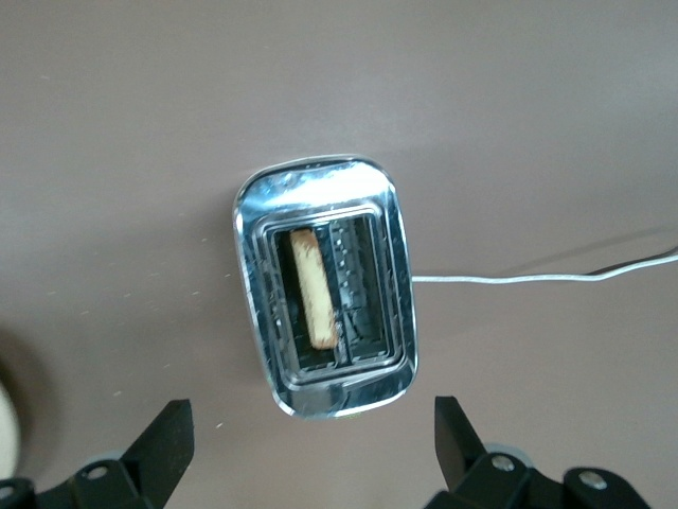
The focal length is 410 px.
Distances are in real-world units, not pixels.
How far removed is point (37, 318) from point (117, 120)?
0.894 ft

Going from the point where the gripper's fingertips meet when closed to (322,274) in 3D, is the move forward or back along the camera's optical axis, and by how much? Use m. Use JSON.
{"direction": "forward", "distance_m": 0.207}

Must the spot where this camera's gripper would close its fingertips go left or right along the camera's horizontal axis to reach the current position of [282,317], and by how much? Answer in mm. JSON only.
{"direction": "left", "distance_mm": 44}

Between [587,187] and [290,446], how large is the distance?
577 mm

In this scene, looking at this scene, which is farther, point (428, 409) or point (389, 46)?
point (428, 409)

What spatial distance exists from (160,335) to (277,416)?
7.84 inches

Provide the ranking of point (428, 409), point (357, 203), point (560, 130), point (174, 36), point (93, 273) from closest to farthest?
point (357, 203)
point (174, 36)
point (93, 273)
point (560, 130)
point (428, 409)

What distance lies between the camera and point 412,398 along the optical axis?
61.4 centimetres

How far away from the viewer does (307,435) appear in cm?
60.2

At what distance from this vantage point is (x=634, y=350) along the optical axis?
0.652 meters

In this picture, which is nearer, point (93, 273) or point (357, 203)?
point (357, 203)

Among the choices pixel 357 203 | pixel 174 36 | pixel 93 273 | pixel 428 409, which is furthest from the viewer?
pixel 428 409

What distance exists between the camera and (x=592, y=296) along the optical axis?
62.4cm

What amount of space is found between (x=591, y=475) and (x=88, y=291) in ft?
1.884

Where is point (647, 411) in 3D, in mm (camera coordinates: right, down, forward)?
(511, 260, 677)

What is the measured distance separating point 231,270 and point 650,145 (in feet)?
2.058

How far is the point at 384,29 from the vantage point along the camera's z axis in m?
0.515

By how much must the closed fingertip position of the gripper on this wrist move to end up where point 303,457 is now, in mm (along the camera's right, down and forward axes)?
(-46, 240, 444)

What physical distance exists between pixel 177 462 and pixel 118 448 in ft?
1.759

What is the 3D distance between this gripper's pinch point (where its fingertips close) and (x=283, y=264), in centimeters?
22.2

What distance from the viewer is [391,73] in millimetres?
526

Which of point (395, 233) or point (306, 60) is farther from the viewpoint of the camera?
point (306, 60)

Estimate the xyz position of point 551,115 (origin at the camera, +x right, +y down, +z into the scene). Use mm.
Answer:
(292, -196, 565)

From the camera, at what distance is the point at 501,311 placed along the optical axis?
1.994ft

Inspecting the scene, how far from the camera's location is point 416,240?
57.1 cm

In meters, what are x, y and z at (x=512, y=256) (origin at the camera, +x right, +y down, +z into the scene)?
(0.248, 0.000, 0.595)

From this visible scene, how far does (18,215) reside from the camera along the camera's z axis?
496 millimetres
